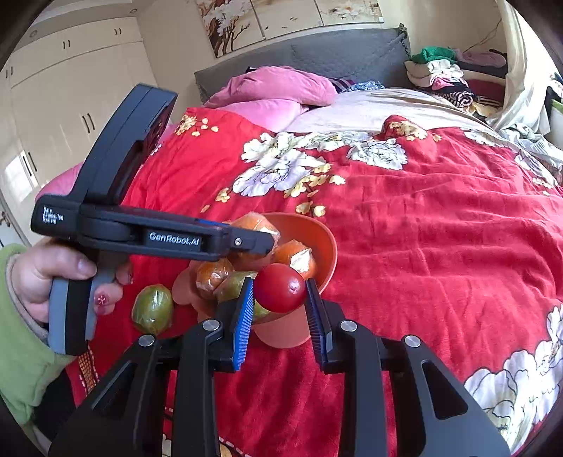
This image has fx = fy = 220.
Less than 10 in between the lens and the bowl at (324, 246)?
yes

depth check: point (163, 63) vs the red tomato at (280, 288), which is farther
point (163, 63)

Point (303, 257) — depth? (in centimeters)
16.6

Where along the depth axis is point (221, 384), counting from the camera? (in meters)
0.127

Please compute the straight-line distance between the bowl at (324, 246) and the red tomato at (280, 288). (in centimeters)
8.9

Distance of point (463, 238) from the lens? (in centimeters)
14.5

